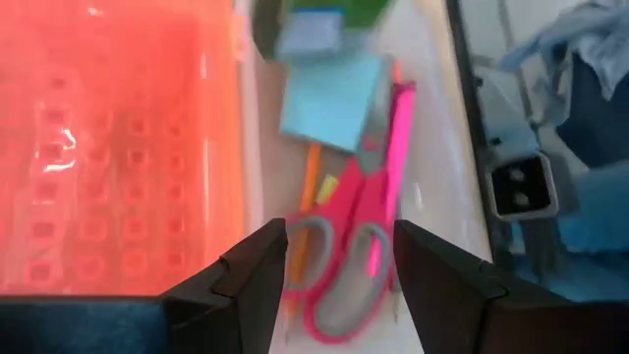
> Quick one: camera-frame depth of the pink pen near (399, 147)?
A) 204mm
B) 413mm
A
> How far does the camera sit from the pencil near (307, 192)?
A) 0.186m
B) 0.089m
A
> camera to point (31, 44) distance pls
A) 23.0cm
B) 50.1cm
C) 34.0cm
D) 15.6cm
D
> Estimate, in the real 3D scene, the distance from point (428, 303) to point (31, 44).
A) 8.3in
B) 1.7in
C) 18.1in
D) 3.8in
A
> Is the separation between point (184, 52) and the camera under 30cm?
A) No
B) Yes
B
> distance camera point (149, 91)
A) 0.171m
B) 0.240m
A
